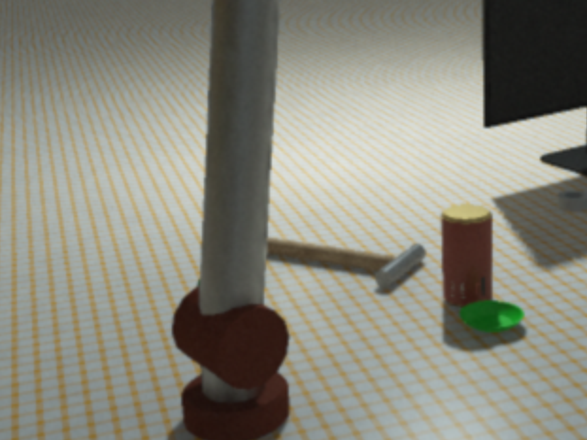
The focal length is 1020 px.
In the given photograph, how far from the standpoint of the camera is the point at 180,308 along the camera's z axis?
1.07m

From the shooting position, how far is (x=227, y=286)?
1017 millimetres

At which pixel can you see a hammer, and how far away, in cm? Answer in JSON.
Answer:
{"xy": [378, 263], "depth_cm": 143.5}

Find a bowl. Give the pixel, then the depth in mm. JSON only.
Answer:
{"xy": [491, 316], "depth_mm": 1271}

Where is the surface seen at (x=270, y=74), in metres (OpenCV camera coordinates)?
(-0.021, -0.141, 0.982)

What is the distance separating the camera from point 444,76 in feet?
9.03

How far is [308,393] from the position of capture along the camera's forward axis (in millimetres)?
1130

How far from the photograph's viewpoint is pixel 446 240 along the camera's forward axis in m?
1.29

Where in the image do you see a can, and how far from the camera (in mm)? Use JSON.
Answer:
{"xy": [467, 253], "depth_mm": 1282}

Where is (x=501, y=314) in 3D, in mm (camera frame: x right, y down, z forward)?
(262, 119, 1273)

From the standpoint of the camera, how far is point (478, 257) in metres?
1.28

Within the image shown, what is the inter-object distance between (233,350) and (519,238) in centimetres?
66.5

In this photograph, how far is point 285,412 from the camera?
1.07m

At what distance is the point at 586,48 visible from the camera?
1.79 meters
